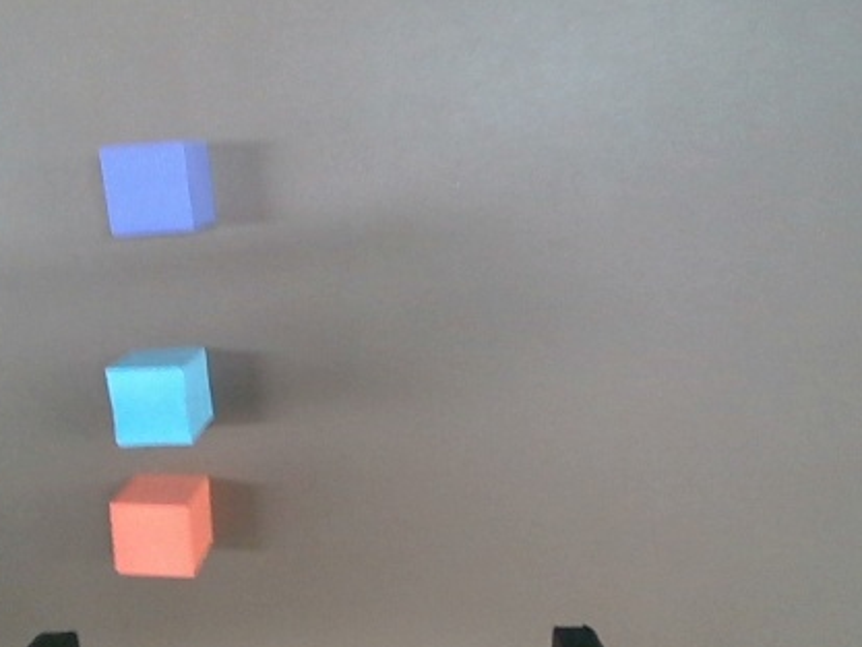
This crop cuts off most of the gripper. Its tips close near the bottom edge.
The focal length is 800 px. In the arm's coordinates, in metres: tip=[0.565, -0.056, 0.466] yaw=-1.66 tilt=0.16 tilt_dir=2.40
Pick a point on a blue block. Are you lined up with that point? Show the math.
Blue block: at (162, 399)
Spot straight below the gripper: (409, 282)
Offset right in the picture ~ -0.176 m
Offset up in the picture ~ -0.075 m
Picture right, in the arm's axes = (cos(yaw), sin(yaw)) = (cos(-1.66), sin(-1.66)) = (-0.089, -0.996)
Picture up, in the arm's axes = (-sin(yaw), cos(yaw)) = (0.996, -0.089)
Move = offset right * picture right + offset up * picture up = -0.176 * (-0.089, -0.996) + (-0.075) * (0.996, -0.089) = (-0.059, 0.182) m
Target = tip + move = (0.565, -0.056) + (-0.059, 0.182) = (0.506, 0.126) m
Distance to move = sqrt((-0.059)**2 + 0.182**2) = 0.191 m
Lined up (within 0.02 m)? 0.191 >= 0.02, so no
